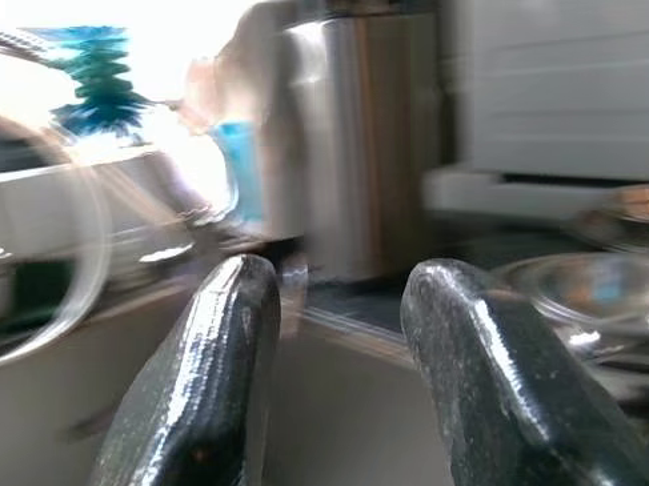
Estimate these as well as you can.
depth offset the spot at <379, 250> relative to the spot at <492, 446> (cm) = 41
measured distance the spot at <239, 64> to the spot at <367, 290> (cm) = 24
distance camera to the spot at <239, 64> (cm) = 49
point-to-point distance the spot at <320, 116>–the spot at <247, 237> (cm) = 17
